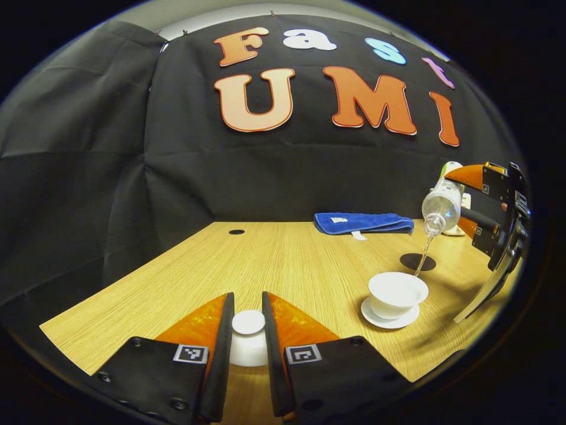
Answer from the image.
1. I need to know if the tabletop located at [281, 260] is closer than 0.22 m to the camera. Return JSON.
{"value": false}
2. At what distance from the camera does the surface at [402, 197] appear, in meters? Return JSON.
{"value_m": 0.661}
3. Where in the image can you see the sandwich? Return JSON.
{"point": null}
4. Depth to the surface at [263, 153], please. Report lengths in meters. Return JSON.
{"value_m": 0.647}
